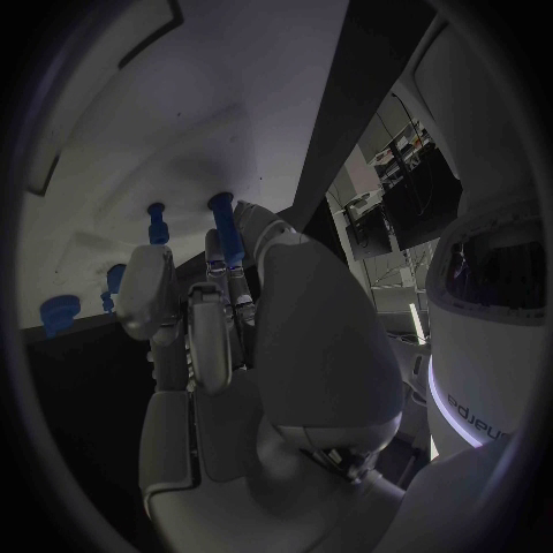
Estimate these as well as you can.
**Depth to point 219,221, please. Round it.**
around 4in

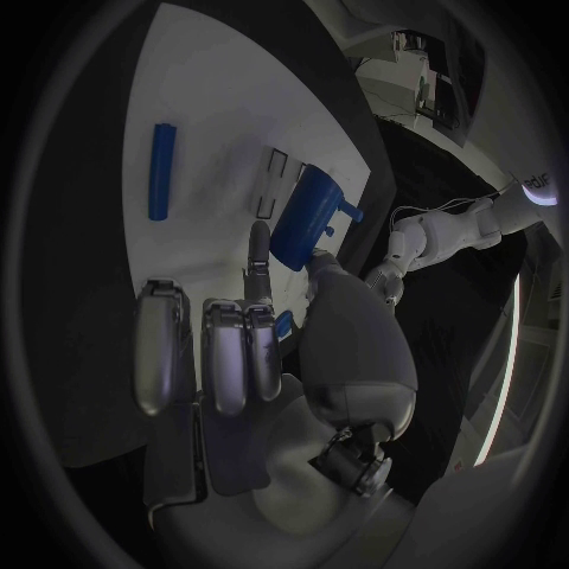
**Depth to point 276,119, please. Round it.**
around 5in

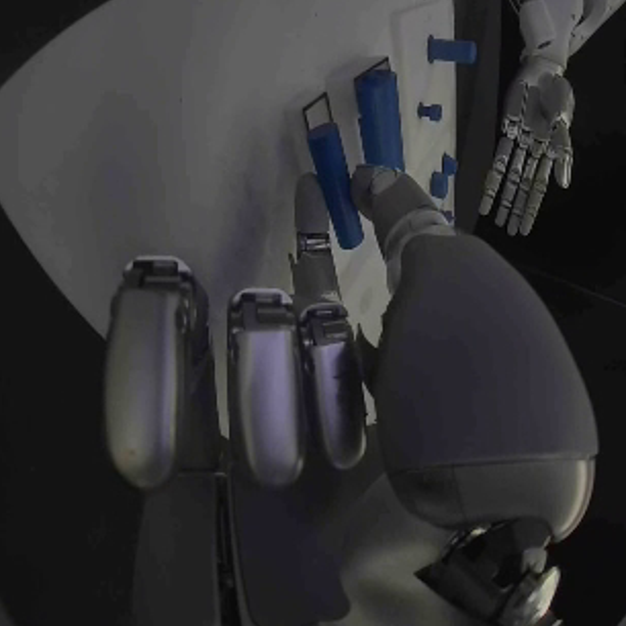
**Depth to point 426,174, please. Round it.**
around 11in

